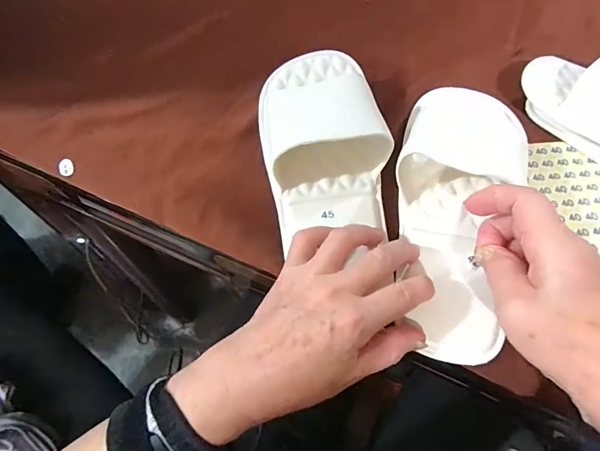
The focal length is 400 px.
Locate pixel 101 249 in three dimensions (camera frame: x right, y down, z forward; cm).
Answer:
(-39.2, 4.6, 79.9)

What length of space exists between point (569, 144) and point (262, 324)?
1.045 ft

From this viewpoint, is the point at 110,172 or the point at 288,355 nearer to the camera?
the point at 288,355

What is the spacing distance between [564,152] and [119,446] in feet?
1.364

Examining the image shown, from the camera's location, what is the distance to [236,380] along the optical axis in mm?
237

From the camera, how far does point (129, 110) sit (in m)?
0.404

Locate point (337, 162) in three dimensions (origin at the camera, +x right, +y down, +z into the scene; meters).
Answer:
(0.031, -0.051, 0.321)

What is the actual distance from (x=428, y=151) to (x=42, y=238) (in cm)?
147.3

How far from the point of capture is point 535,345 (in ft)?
0.664

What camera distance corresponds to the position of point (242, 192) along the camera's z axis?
1.152 ft

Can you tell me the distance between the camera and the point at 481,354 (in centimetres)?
26.5

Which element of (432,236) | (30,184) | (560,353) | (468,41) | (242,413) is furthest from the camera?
(30,184)

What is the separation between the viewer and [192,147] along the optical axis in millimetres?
377

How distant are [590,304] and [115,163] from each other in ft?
1.198

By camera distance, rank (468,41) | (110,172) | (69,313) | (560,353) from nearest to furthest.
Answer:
(560,353)
(110,172)
(468,41)
(69,313)

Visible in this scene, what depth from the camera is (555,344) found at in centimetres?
19.7

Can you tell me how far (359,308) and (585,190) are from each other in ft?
0.801

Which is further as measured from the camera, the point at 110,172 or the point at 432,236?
the point at 110,172

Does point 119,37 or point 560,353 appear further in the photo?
point 119,37

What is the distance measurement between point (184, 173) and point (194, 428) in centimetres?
21.1

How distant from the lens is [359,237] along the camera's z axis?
0.906ft

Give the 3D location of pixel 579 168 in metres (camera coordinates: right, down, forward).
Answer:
(0.249, -0.051, 0.341)

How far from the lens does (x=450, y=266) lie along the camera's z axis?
0.941 ft
